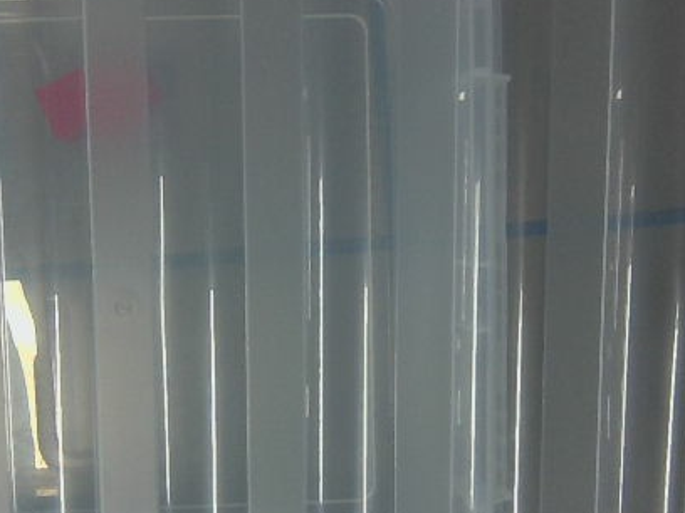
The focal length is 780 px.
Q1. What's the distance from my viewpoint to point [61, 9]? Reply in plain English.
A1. The depth of point [61, 9] is 0.308 m.

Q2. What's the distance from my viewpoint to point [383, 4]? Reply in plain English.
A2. The depth of point [383, 4] is 0.308 m.

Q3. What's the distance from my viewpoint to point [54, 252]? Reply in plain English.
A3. The depth of point [54, 252] is 0.316 m.

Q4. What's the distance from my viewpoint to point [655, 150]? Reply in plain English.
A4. The depth of point [655, 150] is 0.309 m.

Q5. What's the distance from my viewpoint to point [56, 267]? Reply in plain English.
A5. The depth of point [56, 267] is 0.316 m.

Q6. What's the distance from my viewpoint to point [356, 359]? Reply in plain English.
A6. The depth of point [356, 359] is 0.318 m.

